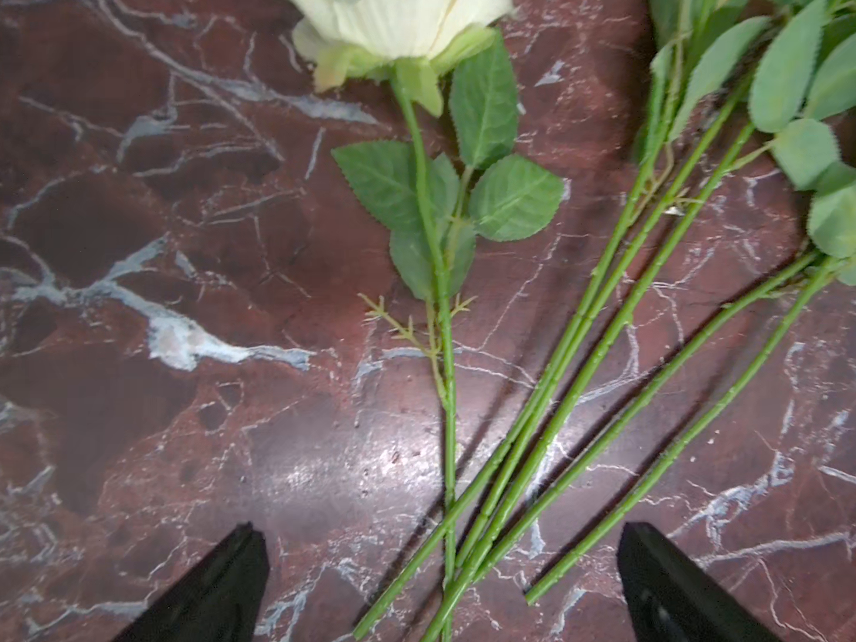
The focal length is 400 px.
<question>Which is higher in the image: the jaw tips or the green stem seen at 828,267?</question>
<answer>the green stem seen at 828,267</answer>
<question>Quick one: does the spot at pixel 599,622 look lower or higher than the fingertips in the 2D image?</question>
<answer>lower</answer>
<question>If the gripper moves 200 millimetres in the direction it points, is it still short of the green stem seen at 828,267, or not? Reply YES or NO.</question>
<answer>NO</answer>
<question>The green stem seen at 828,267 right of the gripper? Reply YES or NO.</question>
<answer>YES</answer>
